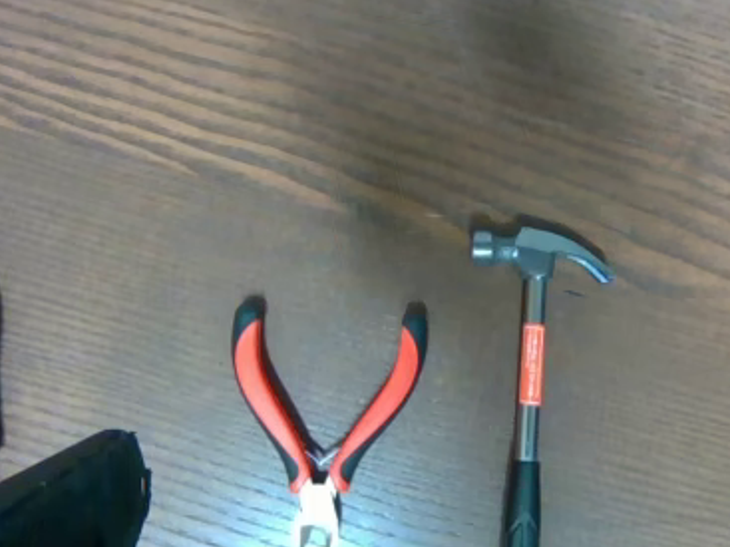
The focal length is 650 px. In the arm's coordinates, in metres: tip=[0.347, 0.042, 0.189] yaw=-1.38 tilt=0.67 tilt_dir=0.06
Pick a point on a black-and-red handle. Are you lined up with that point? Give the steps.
Black-and-red handle: pixel (392, 394)
Where the gripper would land if lowered vertically: (413, 411)
Offset right in the picture ≈ -0.010 m
Offset up in the picture ≈ 0.007 m
Picture right, in the arm's axes = (cos(yaw), sin(yaw)) = (cos(-1.38), sin(-1.38)) = (0.190, -0.982)
Picture up, in the arm's axes = (-sin(yaw), cos(yaw)) = (0.982, 0.190)
Move = offset right × picture right + offset up × picture up = -0.010 × (0.190, -0.982) + 0.007 × (0.982, 0.190) = (0.005, 0.011) m
Target = tip + move = (0.347, 0.042) + (0.005, 0.011) = (0.352, 0.053) m
Distance to move = √(0.005² + 0.011²) = 0.012 m
Lined up (within 0.02 m)? 0.012 < 0.02, so yes
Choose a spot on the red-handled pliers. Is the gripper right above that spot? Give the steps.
Red-handled pliers: pixel (319, 468)
Where the gripper would land if lowered vertically: (413, 411)
Offset right in the picture ≈ -0.040 m
Offset up in the picture ≈ -0.024 m
Picture right, in the arm's axes = (cos(yaw), sin(yaw)) = (cos(-1.38), sin(-1.38)) = (0.190, -0.982)
Picture up, in the arm's axes = (-sin(yaw), cos(yaw)) = (0.982, 0.190)
Move = offset right × picture right + offset up × picture up = -0.040 × (0.190, -0.982) + (-0.024) × (0.982, 0.190) = (-0.031, 0.035) m
Target = tip + move = (0.347, 0.042) + (-0.031, 0.035) = (0.316, 0.077) m
Distance to move = √((-0.031)² + 0.035²) = 0.047 m
Lined up (within 0.02 m)? 0.047 ≥ 0.02, so no
